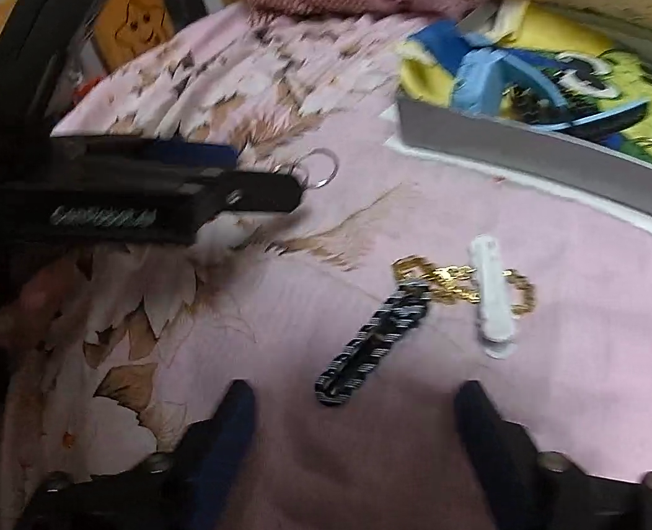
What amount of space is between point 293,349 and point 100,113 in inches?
14.36

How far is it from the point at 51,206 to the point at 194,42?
1.422 feet

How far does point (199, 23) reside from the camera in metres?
0.443

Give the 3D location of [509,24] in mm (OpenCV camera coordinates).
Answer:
(166, -231, 276)

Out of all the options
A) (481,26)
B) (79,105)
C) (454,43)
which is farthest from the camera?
(79,105)

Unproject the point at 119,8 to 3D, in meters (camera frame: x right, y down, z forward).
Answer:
(-0.290, -0.354, 0.380)

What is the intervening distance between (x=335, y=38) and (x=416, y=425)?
38.5cm

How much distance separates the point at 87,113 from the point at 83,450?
1.142 feet

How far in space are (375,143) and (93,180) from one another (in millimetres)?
163

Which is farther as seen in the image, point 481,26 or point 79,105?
point 79,105

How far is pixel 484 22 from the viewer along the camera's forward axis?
0.283 metres

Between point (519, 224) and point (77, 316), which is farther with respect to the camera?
point (77, 316)

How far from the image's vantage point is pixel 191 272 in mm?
186

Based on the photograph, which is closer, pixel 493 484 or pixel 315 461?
pixel 493 484

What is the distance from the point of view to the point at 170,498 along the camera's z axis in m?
0.065

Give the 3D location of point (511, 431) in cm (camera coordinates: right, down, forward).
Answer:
(4.6, 4.1, 8.1)

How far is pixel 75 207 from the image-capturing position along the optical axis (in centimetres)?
9.9

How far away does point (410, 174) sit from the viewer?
0.197 m

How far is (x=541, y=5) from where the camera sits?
26.2 centimetres

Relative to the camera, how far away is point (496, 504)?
0.069 meters

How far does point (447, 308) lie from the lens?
0.466ft

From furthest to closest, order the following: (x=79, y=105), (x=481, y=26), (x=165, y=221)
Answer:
(x=79, y=105) → (x=481, y=26) → (x=165, y=221)

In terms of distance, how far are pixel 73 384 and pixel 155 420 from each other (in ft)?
0.194
